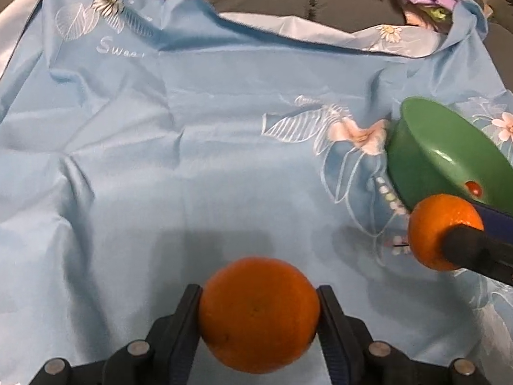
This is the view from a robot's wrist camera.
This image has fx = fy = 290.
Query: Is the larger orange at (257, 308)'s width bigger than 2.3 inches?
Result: no
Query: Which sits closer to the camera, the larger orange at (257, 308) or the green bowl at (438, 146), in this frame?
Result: the larger orange
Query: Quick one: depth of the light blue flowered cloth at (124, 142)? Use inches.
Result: 9.1 inches
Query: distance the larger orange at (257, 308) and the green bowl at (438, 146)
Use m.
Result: 0.404 metres
